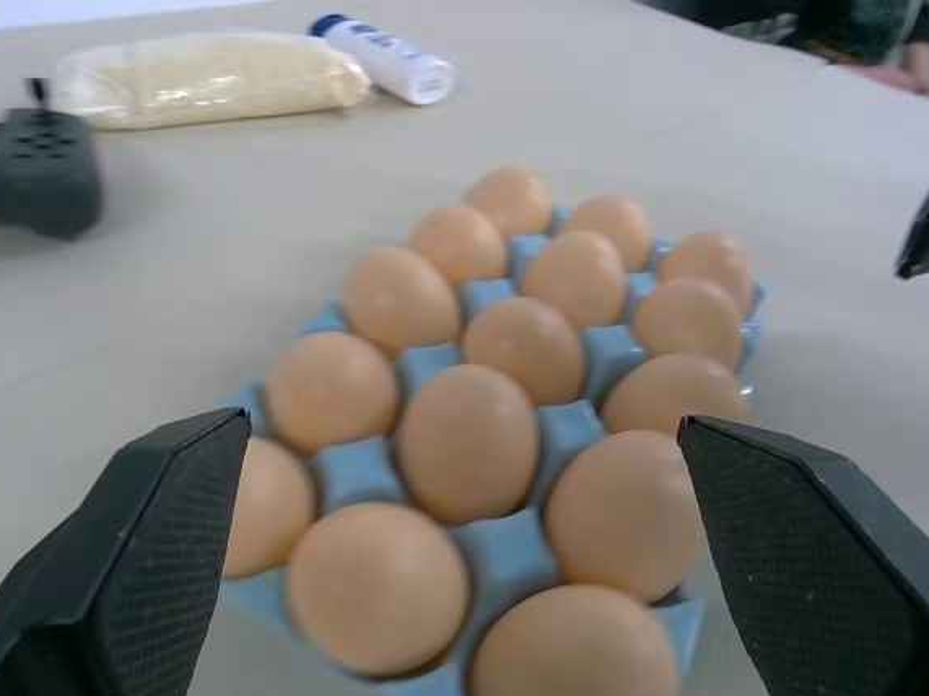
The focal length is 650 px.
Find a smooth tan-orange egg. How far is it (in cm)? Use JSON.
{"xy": [466, 438], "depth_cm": 17.8}
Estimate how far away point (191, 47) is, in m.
0.37
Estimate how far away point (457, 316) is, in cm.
22.6
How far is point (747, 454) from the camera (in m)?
0.08
